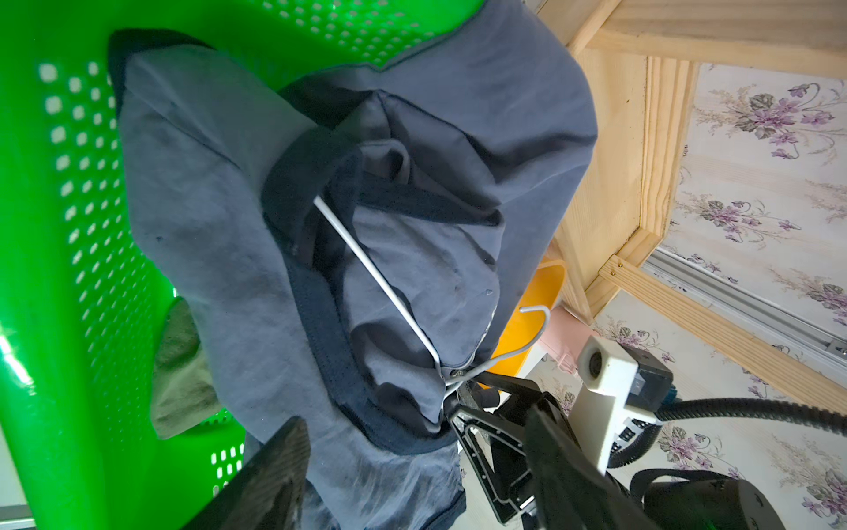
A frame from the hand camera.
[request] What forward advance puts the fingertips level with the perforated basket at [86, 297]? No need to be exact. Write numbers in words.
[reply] twenty-five millimetres
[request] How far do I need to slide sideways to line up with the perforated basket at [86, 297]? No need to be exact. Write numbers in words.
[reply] one hundred sixteen millimetres left
